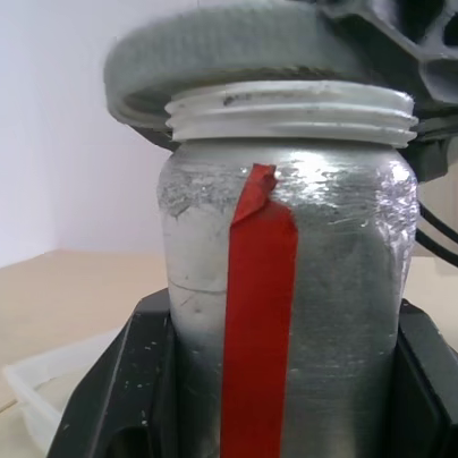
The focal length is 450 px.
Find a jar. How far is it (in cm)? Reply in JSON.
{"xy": [289, 329], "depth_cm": 6.3}
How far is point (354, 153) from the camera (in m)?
0.062
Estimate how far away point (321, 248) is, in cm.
6.1
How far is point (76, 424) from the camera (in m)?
0.061
